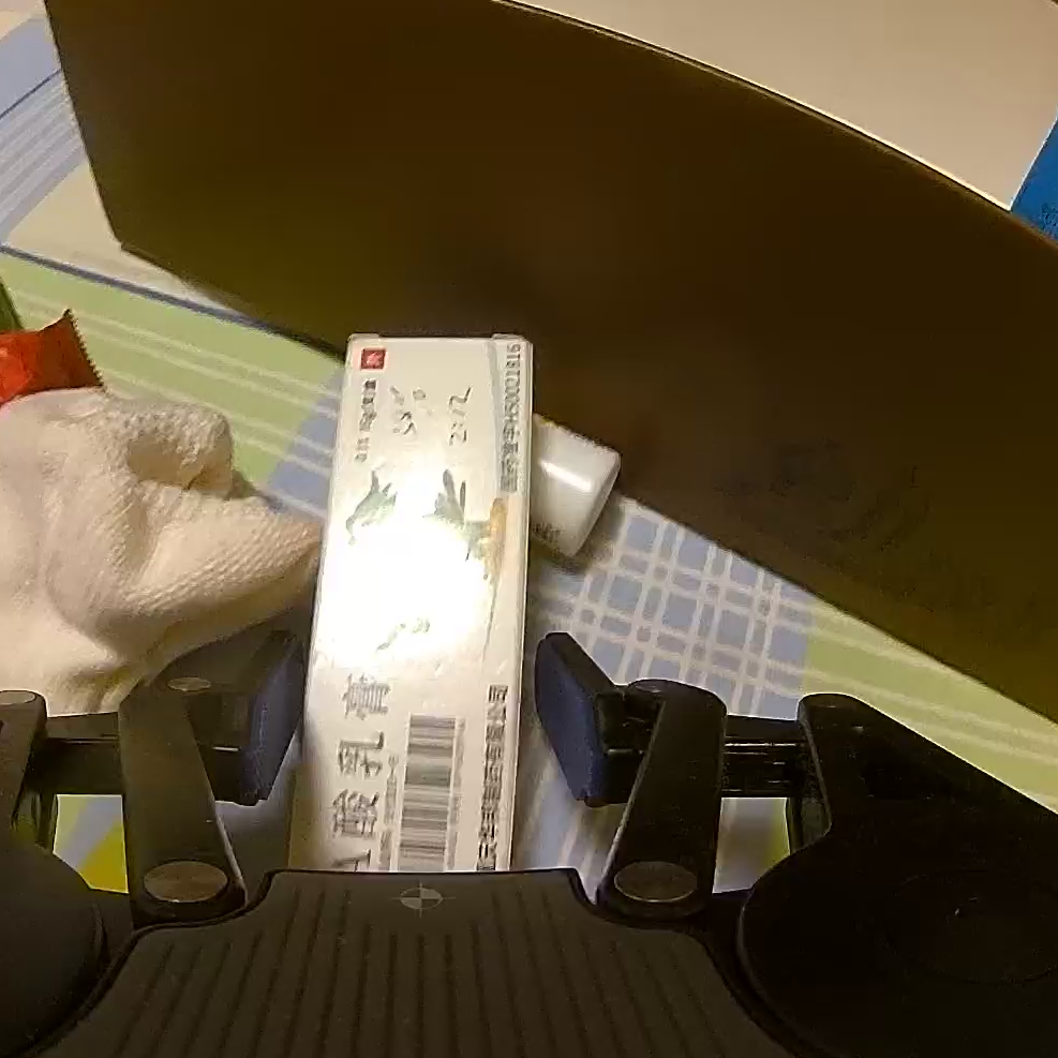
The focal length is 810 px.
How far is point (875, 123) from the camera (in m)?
0.298
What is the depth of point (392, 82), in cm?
14.3
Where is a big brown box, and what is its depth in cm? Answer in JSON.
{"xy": [636, 233], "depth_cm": 14.0}
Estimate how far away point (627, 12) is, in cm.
32.9
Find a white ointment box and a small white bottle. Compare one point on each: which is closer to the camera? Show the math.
White ointment box: pixel (431, 564), depth: about 13.1 cm
Small white bottle: pixel (571, 488), depth: about 17.8 cm
Compare the depths: 13.1 < 17.8
Closer: white ointment box
